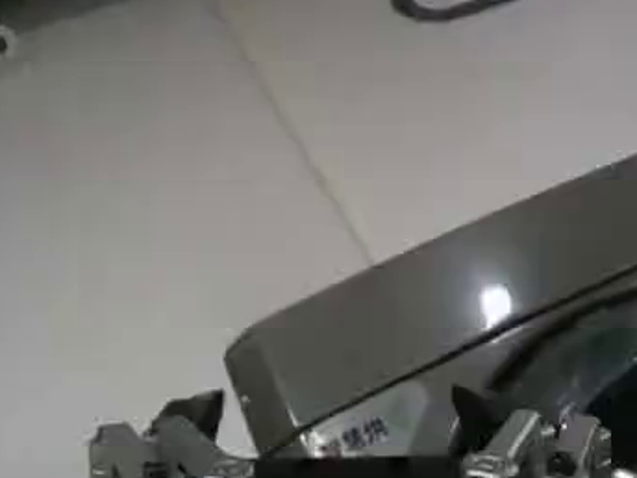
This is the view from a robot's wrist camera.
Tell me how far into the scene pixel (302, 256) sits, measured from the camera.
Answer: 1.79 metres
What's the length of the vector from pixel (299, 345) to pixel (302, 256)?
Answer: 1.17 metres
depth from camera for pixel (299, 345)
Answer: 0.63 metres
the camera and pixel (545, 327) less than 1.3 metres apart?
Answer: yes
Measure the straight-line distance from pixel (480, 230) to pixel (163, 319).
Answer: 1.22 metres
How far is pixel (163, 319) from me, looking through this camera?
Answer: 1.71 metres
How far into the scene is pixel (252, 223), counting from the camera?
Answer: 1.90 metres
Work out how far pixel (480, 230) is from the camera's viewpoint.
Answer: 0.68 metres
